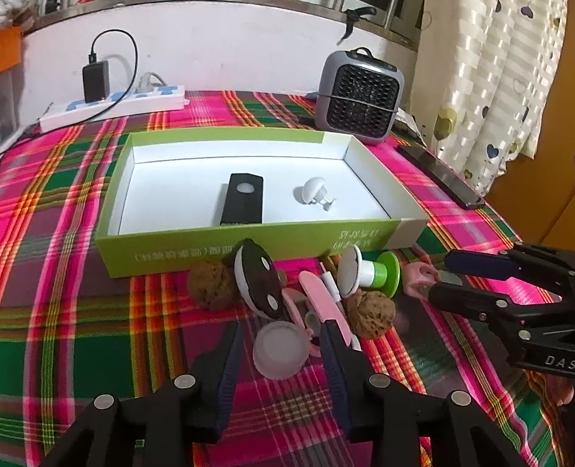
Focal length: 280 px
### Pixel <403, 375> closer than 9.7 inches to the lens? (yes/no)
Yes.

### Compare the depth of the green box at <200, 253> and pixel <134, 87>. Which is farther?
pixel <134, 87>

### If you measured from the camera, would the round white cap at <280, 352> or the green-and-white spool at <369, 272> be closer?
round white cap

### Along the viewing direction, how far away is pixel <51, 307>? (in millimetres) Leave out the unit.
122

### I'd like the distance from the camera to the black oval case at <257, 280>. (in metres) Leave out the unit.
0.143

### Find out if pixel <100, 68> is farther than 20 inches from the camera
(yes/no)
No.

